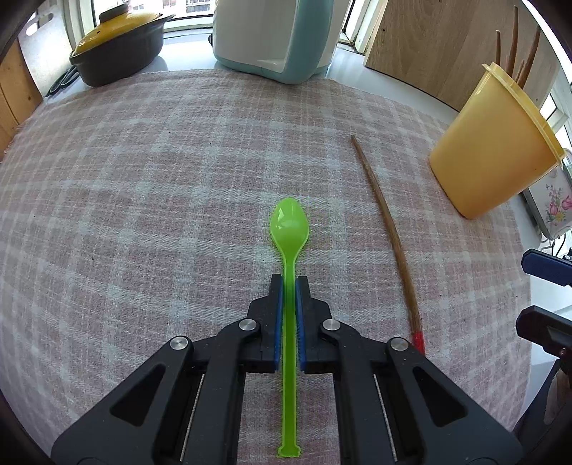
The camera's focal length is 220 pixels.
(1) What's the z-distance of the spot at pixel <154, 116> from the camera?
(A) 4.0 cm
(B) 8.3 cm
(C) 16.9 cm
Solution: C
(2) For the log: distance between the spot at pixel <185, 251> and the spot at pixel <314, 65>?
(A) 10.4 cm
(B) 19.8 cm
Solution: B
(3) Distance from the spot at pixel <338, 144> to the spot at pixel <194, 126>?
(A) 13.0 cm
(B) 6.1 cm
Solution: A
